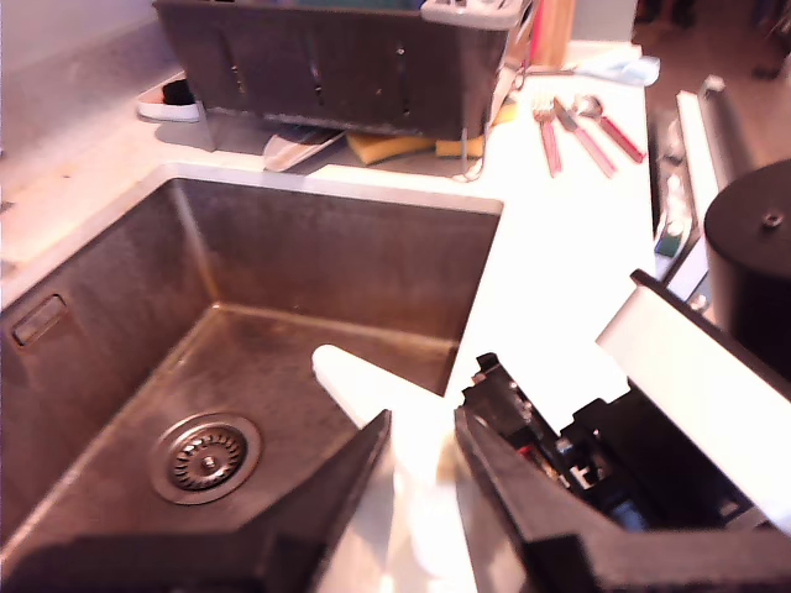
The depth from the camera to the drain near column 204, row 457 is 23.3 inches.
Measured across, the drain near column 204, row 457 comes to 4.4 inches.
